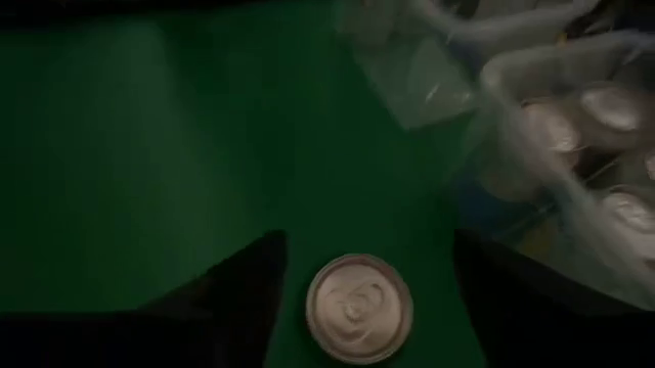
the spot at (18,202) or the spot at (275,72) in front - the spot at (18,202)
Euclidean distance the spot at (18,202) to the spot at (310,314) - 28.5cm
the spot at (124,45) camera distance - 41.9cm
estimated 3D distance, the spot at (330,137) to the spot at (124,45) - 29.1cm
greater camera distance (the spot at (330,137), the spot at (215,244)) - the spot at (330,137)
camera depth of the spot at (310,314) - 27.3cm
